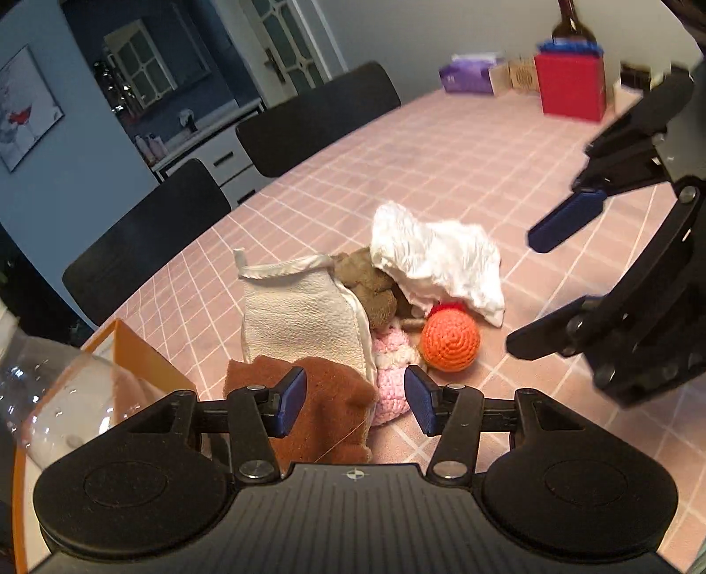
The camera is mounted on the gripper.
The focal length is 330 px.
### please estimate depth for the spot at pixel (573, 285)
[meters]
around 0.196 m

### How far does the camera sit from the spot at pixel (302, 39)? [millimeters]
around 1040 mm

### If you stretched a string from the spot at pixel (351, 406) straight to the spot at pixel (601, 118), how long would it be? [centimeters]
around 52.5 cm

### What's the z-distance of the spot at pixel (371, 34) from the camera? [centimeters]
around 72.3 cm

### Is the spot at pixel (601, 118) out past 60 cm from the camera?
nope

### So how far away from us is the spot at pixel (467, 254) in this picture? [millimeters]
around 239 mm

